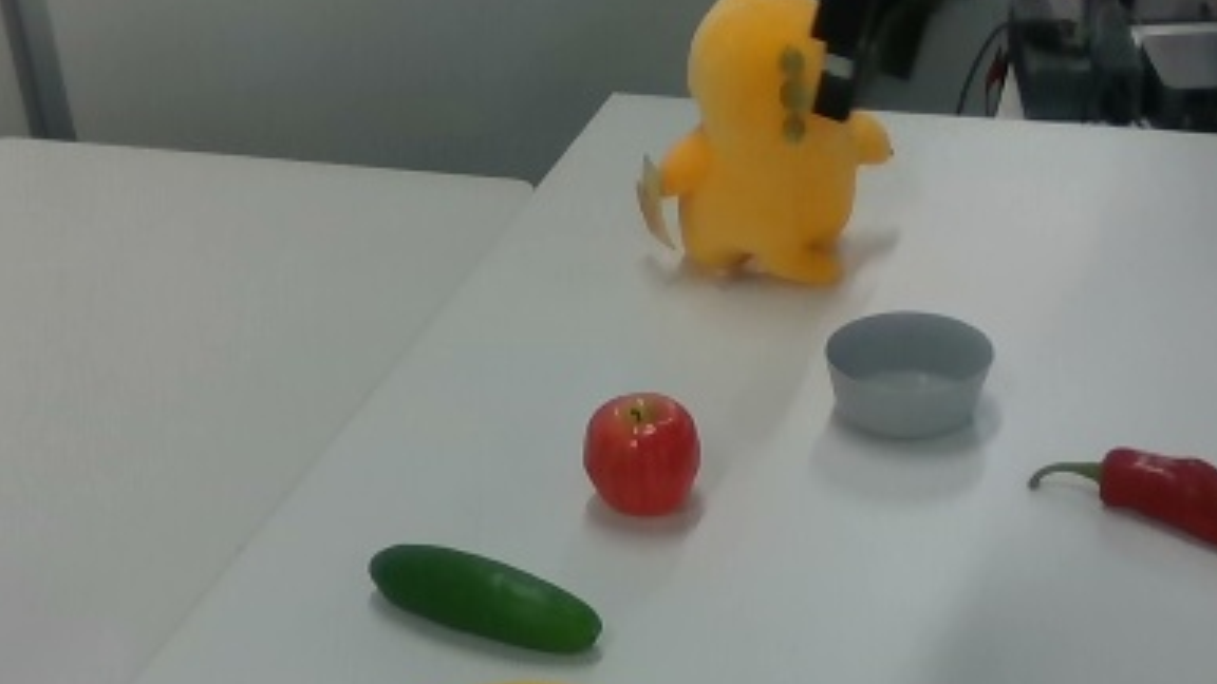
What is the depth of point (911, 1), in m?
1.10
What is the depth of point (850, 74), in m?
1.03
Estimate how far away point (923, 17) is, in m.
1.10
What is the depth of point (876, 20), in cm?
102.0
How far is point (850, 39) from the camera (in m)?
1.00
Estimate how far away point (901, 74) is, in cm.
111.7
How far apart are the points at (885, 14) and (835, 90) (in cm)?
4.6
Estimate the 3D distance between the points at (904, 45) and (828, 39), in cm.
12.1
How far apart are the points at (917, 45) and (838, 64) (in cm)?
9.4
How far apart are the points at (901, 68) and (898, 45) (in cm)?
1.3
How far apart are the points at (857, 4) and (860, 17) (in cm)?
0.7
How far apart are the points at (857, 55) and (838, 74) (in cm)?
1.4
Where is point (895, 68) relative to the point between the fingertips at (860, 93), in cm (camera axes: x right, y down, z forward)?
2.5, -2.2, 2.9
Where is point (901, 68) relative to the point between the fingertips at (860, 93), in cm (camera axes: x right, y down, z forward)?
2.9, -2.2, 2.7
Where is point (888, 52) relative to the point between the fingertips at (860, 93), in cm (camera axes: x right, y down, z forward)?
2.1, -3.1, 2.6
